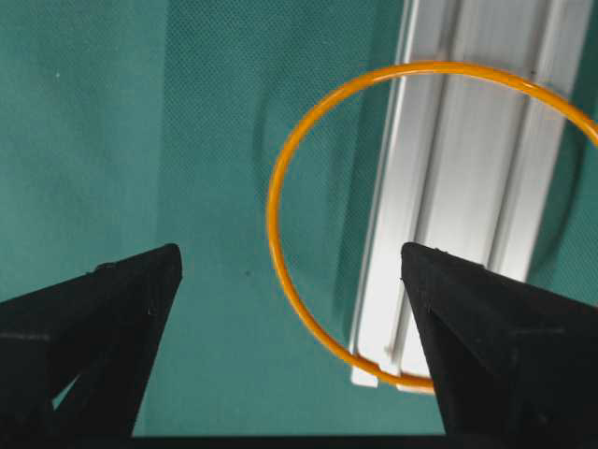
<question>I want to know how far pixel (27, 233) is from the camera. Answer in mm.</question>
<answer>266</answer>
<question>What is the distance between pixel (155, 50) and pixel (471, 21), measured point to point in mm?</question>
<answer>120</answer>
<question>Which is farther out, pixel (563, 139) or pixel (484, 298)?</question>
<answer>pixel (563, 139)</answer>
